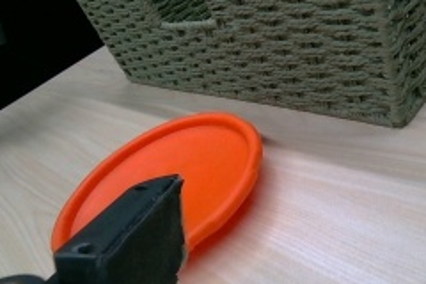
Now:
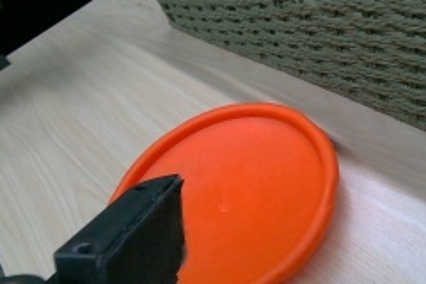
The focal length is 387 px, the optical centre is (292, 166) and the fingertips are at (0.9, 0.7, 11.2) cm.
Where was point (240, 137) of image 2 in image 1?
[184, 143]
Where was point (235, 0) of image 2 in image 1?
[176, 41]
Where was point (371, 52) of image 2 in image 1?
[282, 56]
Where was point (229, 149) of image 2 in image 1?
[174, 155]
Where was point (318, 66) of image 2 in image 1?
[248, 81]
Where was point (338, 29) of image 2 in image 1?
[255, 43]
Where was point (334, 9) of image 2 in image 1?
[249, 27]
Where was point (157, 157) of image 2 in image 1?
[107, 171]
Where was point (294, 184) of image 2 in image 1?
[228, 168]
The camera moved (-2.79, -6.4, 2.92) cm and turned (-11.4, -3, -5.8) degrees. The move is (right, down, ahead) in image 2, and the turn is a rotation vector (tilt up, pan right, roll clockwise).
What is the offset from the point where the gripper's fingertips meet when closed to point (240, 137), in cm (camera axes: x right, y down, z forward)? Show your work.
Match in image 1: (184, 143)
Lens distortion: small
With the camera's turn undone = (184, 143) rotated by (11.4, 3, 5.8) degrees = (209, 54)
Parallax in y = 54 - 137 = -83 px
Pixels from centre = 54 - 166 = -112 px
Depth = (focal length * move down - pixels from centre * move ahead) / parallax = (387 * (-6.4) - (-112) * 2.92) / (-83) = (-2476.8 - (-327.04)) / (-83) = -2149.76 / (-83) = 25.9 cm
Right of the camera = (x - centre x) * depth / focal length = (240 - 292) * 25.9 / 387 = -3.5 cm
Down from the camera = (y - centre y) * depth / focal length = (137 - 166) * 25.9 / 387 = -1.9 cm
Offset = (right, down, depth) - fingertips = (-3.5, -1.9, 25.9) - (0.9, 0.7, 11.2) = (-4.4, -2.6, 14.7) cm
Would closing now pinch that exact spot? no
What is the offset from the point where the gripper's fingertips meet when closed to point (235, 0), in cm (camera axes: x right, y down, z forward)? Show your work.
Match in image 1: (176, 41)
Lens distortion: small
With the camera's turn undone = (176, 41) rotated by (11.4, 3, 5.8) degrees = (206, -60)
Parallax in y = -60 - 0 = -60 px
Pixels from centre = -60 - 166 = -226 px
Depth = (focal length * move down - pixels from centre * move ahead) / parallax = (387 * (-6.4) - (-226) * 2.92) / (-60) = (-2476.8 - (-659.92)) / (-60) = -1816.88 / (-60) = 30.3 cm
Right of the camera = (x - centre x) * depth / focal length = (235 - 292) * 30.3 / 387 = -4.5 cm
Down from the camera = (y - centre y) * depth / focal length = (0 - 166) * 30.3 / 387 = -13.0 cm
Offset = (right, down, depth) - fingertips = (-4.5, -13.0, 30.3) - (0.9, 0.7, 11.2) = (-5.4, -13.7, 19.1) cm
Would closing now pinch that exact spot? no
